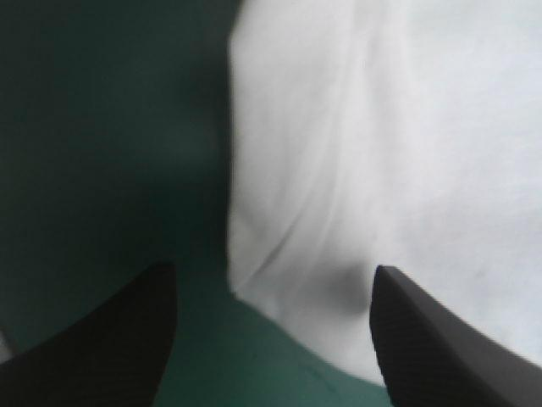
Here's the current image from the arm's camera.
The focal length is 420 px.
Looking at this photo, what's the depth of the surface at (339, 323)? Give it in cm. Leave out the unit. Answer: 14.2
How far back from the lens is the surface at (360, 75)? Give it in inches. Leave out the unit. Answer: 4.7
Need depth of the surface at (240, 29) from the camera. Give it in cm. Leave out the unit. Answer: 11.7
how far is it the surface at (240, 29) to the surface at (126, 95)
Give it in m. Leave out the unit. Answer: 0.039
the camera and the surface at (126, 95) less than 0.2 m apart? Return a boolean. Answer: true
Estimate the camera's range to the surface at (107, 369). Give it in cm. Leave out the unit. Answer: 7.5
